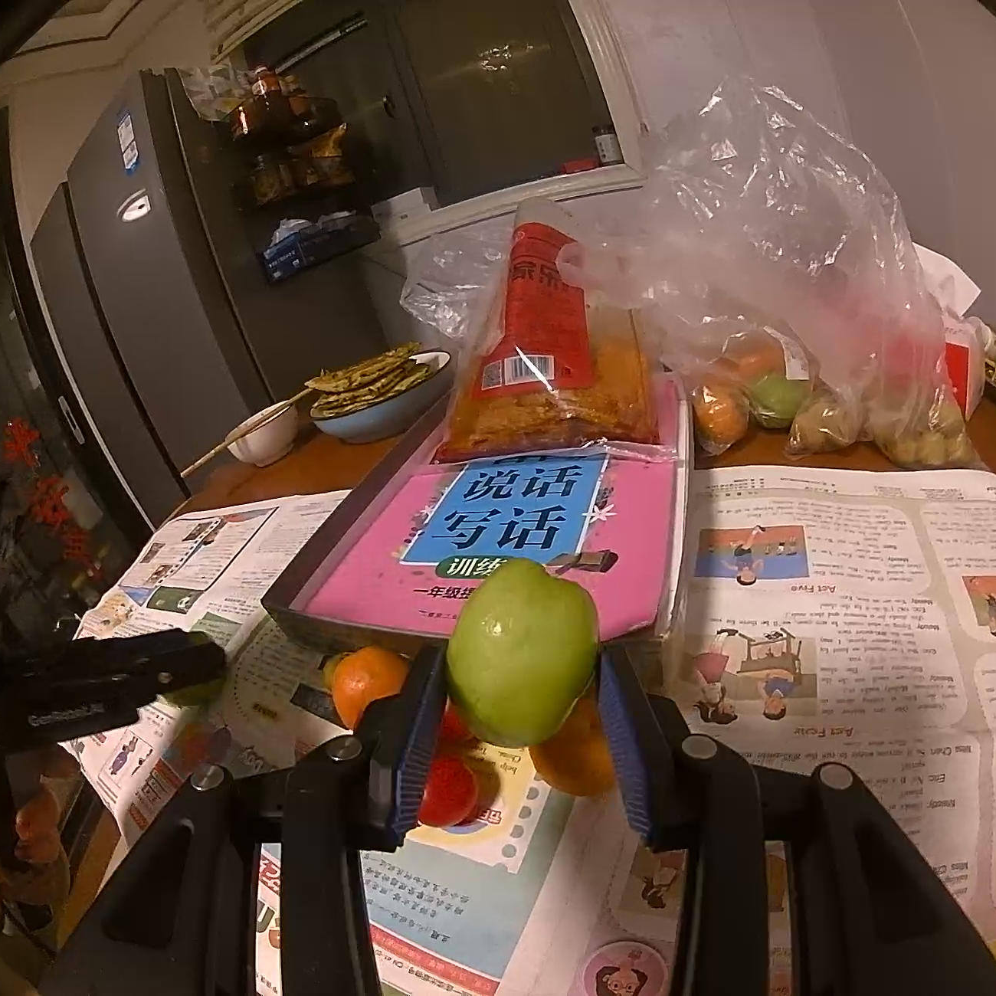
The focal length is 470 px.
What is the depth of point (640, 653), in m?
0.161
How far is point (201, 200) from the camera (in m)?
0.646
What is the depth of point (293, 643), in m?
0.265
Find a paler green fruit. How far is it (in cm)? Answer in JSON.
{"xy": [522, 648], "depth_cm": 10.3}
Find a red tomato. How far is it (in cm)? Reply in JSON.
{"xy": [450, 797], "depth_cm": 14.9}
